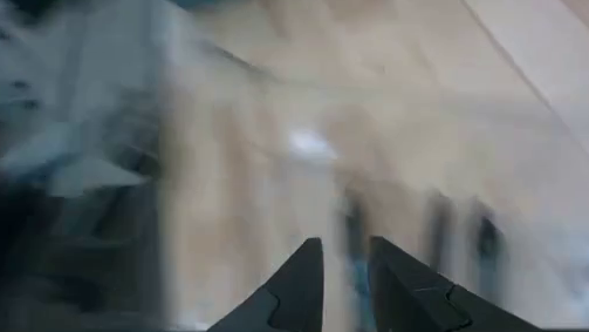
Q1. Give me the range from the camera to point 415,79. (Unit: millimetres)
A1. 242 millimetres

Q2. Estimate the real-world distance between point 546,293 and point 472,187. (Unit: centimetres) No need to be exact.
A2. 6 centimetres

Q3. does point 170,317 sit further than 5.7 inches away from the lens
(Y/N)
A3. Y

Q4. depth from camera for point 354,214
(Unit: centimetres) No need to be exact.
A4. 22 centimetres

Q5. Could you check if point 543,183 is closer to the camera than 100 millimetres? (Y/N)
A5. N

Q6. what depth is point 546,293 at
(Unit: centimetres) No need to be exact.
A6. 16 centimetres

